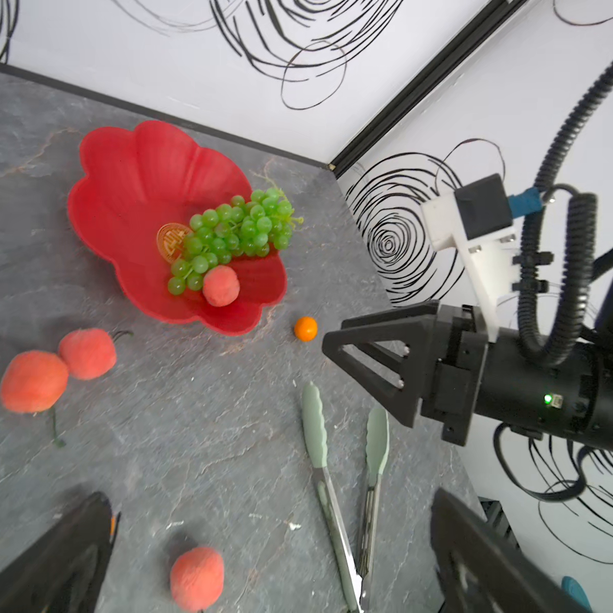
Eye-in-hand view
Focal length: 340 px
What's the distance between the gripper's fingertips and the red flower-shaped fruit bowl at pixel <155, 180>? Answer: 410 mm
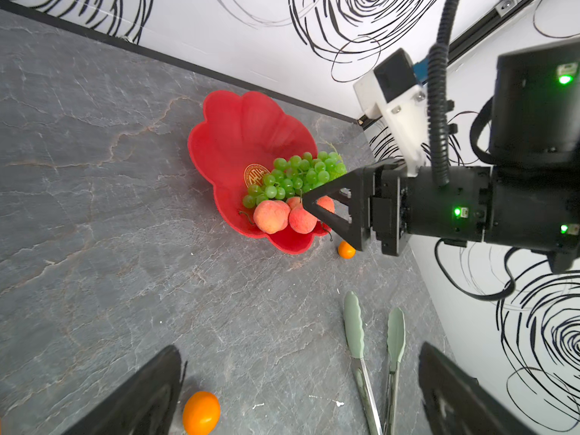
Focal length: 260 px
What's the distance between the gripper's fingertips and the peach at pixel <271, 212>? Answer: 243 mm
